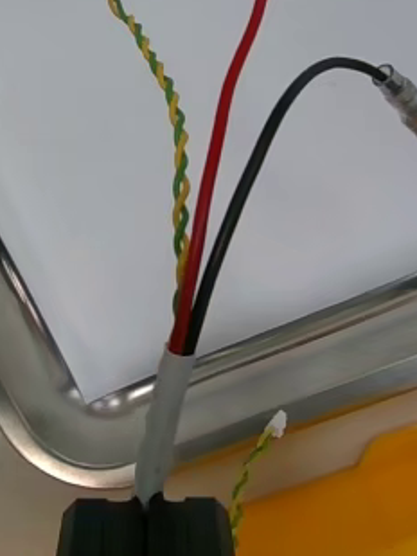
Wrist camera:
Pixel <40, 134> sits 25.2 cm from the camera.
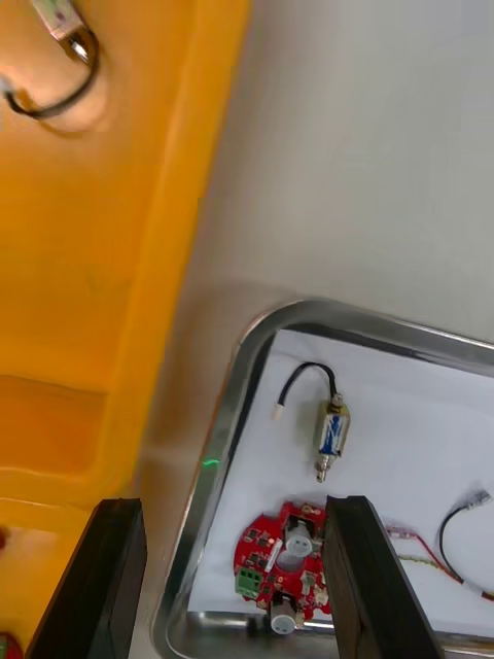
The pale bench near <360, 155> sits 20.9 cm from the camera.
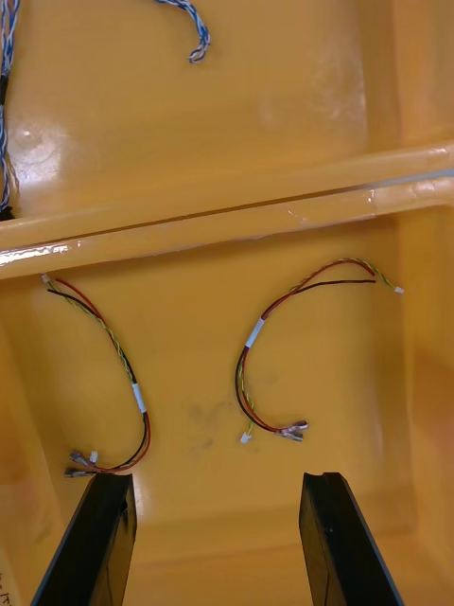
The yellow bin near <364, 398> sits 29.8 cm from the camera.
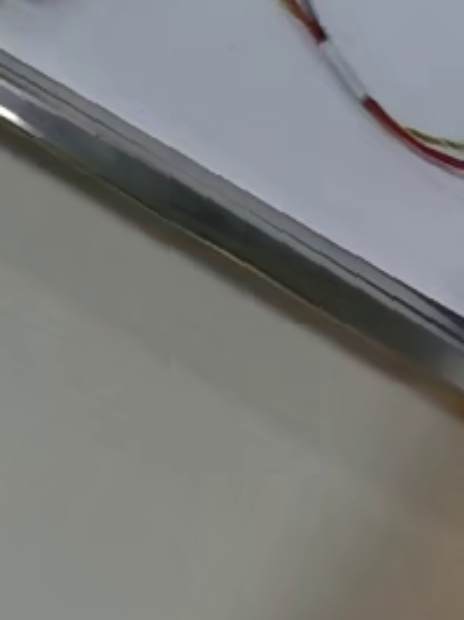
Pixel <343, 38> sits 31.5 cm from the camera.
